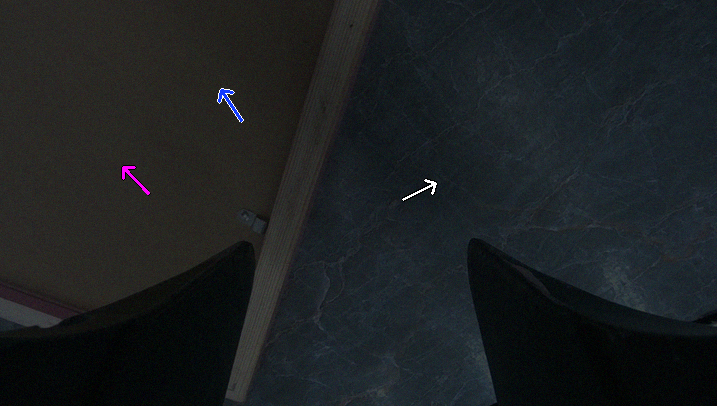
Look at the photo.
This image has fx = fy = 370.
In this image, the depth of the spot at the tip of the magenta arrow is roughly 18.2 centimetres.
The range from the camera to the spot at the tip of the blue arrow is 16.7 centimetres.
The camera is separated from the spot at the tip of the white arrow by 17.8 centimetres.
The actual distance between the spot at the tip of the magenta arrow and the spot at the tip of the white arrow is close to 15.6 centimetres.
